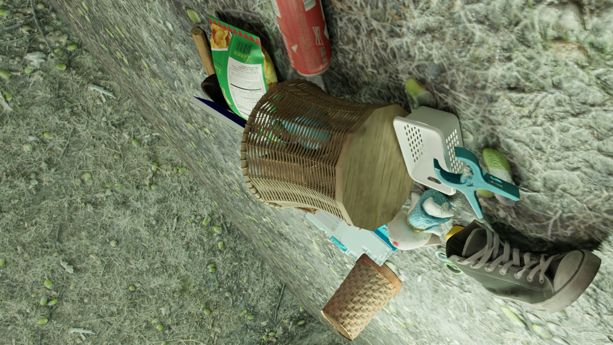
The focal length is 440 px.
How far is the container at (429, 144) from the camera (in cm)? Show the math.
Opposite edges: (430, 107), (430, 188)
Actual size ≈ 11.5 cm
Size in pixels = 188 − 107 = 81 px
Depth = focal length × actual size / size in pixels = 440 × 11.5 / 81 = 62.5 cm
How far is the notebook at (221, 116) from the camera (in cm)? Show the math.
Opposite edges: (192, 96), (244, 129)
Actual size ≈ 15.0 cm
Size in pixels = √((244 − 192)² + (129 − 96)²) = 62 px
Depth = focal length × actual size / size in pixels = 440 × 15.0 / 62 = 106.5 cm
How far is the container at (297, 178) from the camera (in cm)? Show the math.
Opposite edges: (249, 179), (341, 179)
Actual size ≈ 20.2 cm
Size in pixels = 341 − 249 = 92 px
Depth = focal length × actual size / size in pixels = 440 × 20.2 / 92 = 96.6 cm
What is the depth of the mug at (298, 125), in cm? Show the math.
Opposite edges: (268, 104), (329, 125)
Actual size ≈ 12.3 cm
Size in pixels = √((329 − 268)² + (125 − 104)²) = 65 px
Depth = focal length × actual size / size in pixels = 440 × 12.3 / 65 = 83.3 cm
